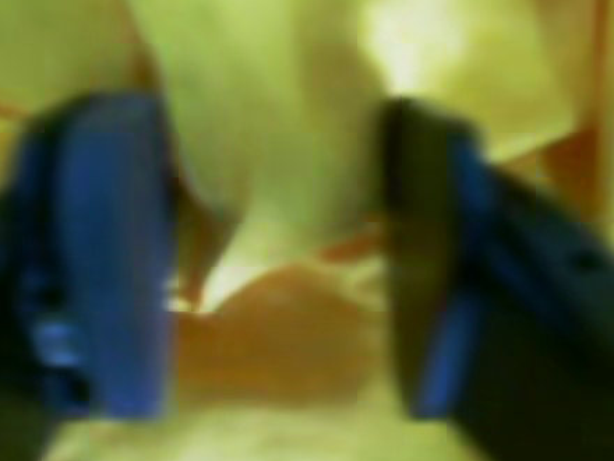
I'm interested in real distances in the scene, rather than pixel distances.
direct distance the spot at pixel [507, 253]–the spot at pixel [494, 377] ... 14 millimetres
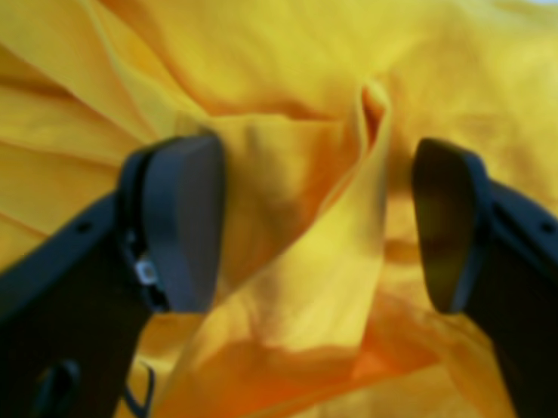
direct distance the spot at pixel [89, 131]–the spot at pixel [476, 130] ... 115 millimetres
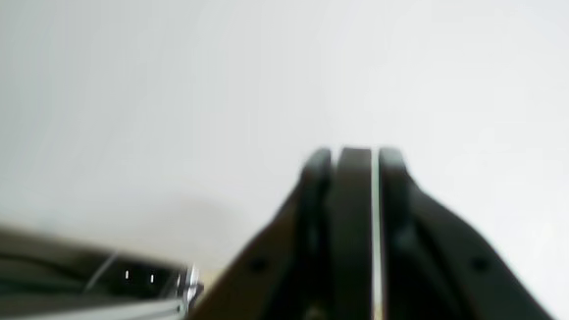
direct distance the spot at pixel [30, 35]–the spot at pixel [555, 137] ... 184 millimetres
